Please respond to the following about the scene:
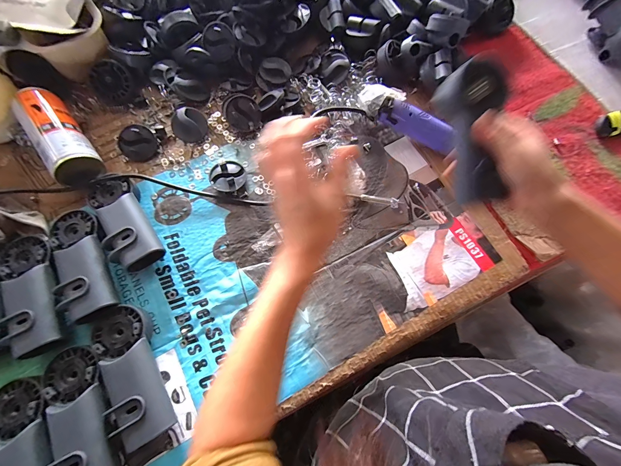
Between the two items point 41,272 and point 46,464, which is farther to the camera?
point 41,272

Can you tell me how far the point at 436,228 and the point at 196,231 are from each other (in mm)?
368

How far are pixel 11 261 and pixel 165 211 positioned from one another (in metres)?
0.20

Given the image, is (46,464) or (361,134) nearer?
(46,464)

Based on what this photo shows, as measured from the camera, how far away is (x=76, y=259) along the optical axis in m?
0.36

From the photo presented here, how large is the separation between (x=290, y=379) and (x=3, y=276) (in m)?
0.40

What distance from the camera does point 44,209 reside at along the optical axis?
16.56 inches

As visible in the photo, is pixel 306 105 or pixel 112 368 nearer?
pixel 112 368

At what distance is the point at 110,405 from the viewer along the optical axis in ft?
1.04

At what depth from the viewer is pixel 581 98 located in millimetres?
530

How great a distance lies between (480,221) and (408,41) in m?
0.34

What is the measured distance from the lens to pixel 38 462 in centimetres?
29.5

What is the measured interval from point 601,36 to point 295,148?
0.73 meters

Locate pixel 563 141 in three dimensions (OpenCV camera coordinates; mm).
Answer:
(456, -166, 500)

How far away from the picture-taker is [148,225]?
0.39 meters

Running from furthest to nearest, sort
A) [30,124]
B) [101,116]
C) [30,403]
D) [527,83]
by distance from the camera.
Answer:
[527,83], [101,116], [30,124], [30,403]

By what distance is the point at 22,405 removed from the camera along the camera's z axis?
325 mm

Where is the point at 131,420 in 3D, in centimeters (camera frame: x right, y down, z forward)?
(-19.4, 20.4, 30.1)

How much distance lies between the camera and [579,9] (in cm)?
55.2

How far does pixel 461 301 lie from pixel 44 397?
1.778 feet

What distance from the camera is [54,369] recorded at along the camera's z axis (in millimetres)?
338

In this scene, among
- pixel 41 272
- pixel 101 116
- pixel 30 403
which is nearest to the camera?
pixel 30 403

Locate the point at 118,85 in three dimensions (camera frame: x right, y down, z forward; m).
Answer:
(-0.326, -0.251, 0.471)
